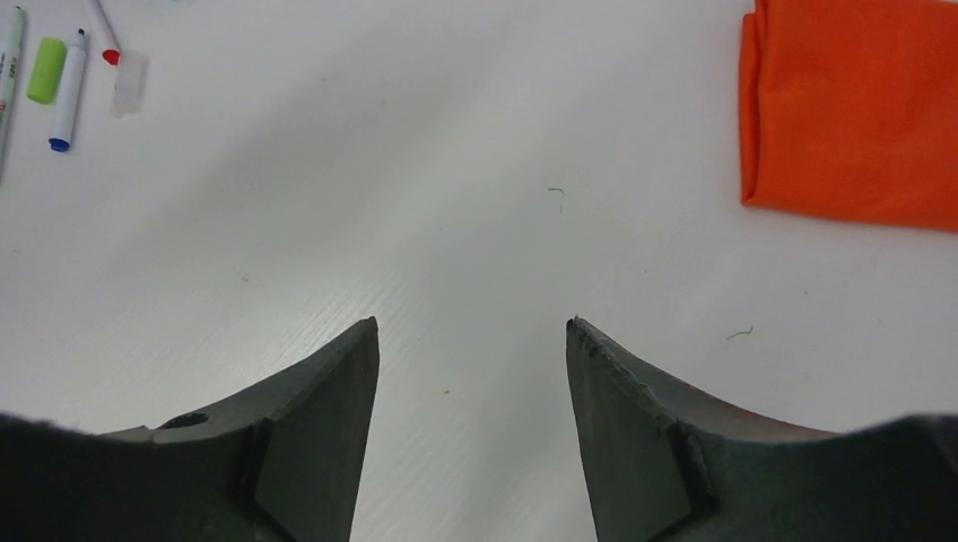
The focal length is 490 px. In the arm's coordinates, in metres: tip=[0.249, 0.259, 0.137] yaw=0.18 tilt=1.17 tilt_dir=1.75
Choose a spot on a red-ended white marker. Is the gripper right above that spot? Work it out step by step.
Red-ended white marker: at (104, 36)
Where the gripper would land: (471, 366)
Error right in the picture ≈ -0.242 m
Error up in the picture ≈ 0.210 m
Picture right, in the arm's axes = (cos(yaw), sin(yaw)) = (cos(0.18), sin(0.18)) = (0.984, 0.179)
Picture up, in the arm's axes = (-sin(yaw), cos(yaw)) = (-0.179, 0.984)
Move = error right × picture right + error up × picture up = -0.242 × (0.984, 0.179) + 0.210 × (-0.179, 0.984) = (-0.276, 0.163) m
New position = tip + move = (0.249, 0.259) + (-0.276, 0.163) = (-0.027, 0.422) m
Length of the move = √((-0.276)² + 0.163²) = 0.321 m
Lined up (within 0.02 m)? 0.321 ≥ 0.02, so no
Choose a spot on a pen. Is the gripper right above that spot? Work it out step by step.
Pen: at (68, 95)
Where the gripper would land: (471, 366)
Error right in the picture ≈ -0.255 m
Error up in the picture ≈ 0.165 m
Picture right, in the arm's axes = (cos(yaw), sin(yaw)) = (cos(0.18), sin(0.18)) = (0.984, 0.179)
Picture up, in the arm's axes = (-sin(yaw), cos(yaw)) = (-0.179, 0.984)
Move = error right × picture right + error up × picture up = -0.255 × (0.984, 0.179) + 0.165 × (-0.179, 0.984) = (-0.280, 0.117) m
New position = tip + move = (0.249, 0.259) + (-0.280, 0.117) = (-0.031, 0.376) m
Length of the move = √((-0.280)² + 0.117²) = 0.303 m
Lined up (within 0.02 m)? 0.303 ≥ 0.02, so no
